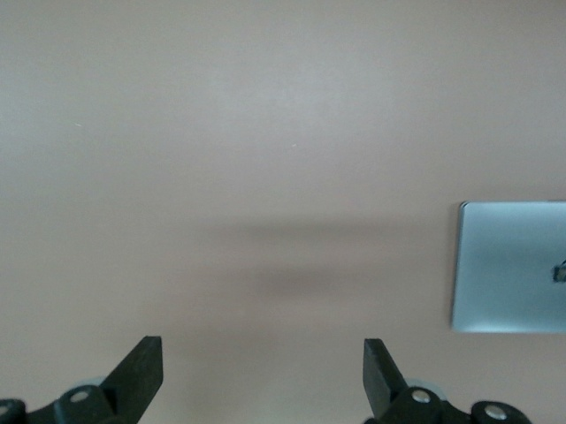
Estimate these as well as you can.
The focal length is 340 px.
distance the surface at x=211, y=280 and the surface at x=311, y=162
Give it in cm. Number only.

24.6

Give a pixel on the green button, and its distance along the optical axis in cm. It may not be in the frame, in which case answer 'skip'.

skip

Give the pixel coordinates of the laptop. It may not be in the frame, in which case answer 'skip'.

x=508, y=266

Looking at this photo, what's the depth of the surface at x=189, y=283 in cm? Number only.

55.5

